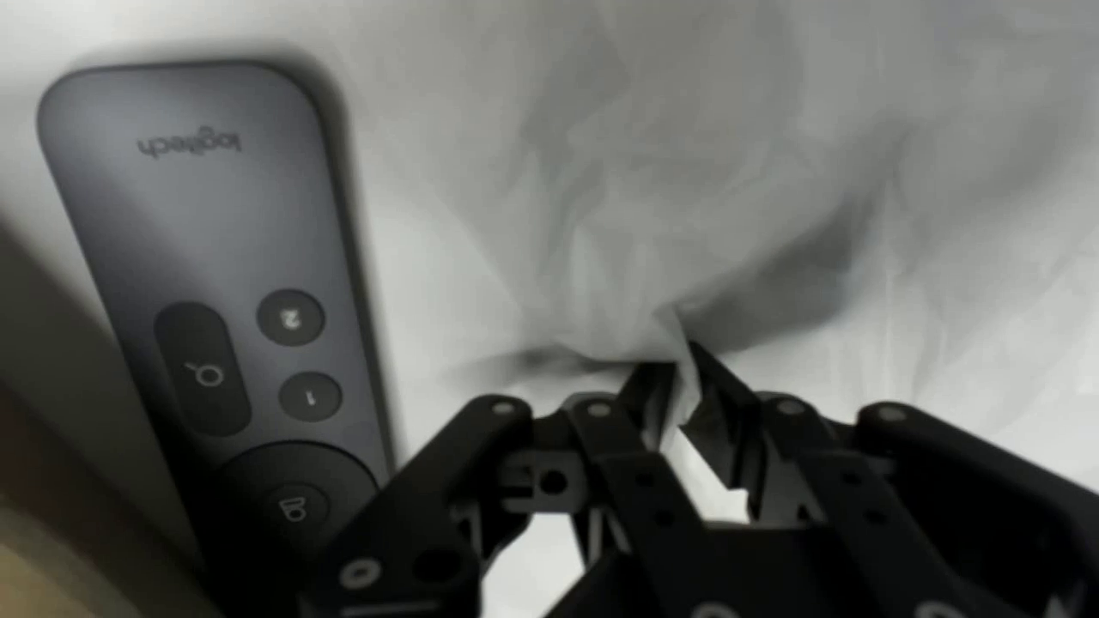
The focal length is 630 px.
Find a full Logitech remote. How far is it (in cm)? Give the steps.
Position in the image: (215, 222)
Opposite edges: (126, 359), (356, 268)
Size in the image = sqrt((356 - 126)^2 + (359 - 268)^2) = 247 px
Actual size: about 4.9 cm
Distance from the camera = focal length * actual size / size in the image = 630 * 4.9 / 247 = 12.5 cm
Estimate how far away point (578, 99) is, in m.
0.132
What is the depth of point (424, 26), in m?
0.120
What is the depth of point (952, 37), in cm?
14.5
